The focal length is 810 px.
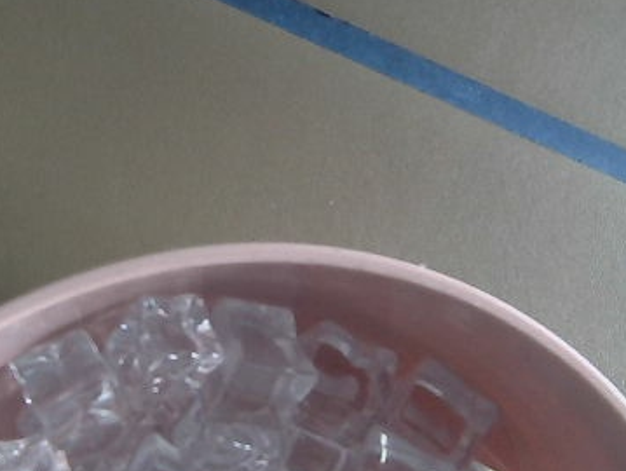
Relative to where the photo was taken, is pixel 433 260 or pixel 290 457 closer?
pixel 290 457

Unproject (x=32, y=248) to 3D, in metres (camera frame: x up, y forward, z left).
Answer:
(-0.004, 0.230, 0.081)

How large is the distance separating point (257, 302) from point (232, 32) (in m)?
0.09

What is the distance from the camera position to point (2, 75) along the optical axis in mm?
228

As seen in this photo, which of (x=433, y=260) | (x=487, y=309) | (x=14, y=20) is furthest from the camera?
(x=433, y=260)

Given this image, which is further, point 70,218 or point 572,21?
point 572,21

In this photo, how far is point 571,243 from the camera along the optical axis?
10.47 inches

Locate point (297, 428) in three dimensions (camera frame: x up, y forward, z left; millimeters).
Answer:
(-47, 193, 4)

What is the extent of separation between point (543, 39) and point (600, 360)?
0.347ft

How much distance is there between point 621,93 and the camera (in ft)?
0.89

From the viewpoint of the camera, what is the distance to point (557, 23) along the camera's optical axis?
10.47 inches

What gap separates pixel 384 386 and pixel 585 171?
112 millimetres

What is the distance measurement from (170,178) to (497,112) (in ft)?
0.35

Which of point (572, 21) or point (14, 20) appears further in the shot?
point (572, 21)

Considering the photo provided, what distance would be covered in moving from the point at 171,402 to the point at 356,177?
3.84 inches

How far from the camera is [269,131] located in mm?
245

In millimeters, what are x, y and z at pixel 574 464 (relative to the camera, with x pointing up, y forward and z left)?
(-54, 190, -61)

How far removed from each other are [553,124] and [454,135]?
0.03 m

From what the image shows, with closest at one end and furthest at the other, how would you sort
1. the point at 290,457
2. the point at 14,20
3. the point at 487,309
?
the point at 487,309 → the point at 290,457 → the point at 14,20

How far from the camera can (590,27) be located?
10.58 inches

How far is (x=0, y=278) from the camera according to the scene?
0.23m

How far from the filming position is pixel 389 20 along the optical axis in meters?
0.25

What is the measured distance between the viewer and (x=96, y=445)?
0.604 feet
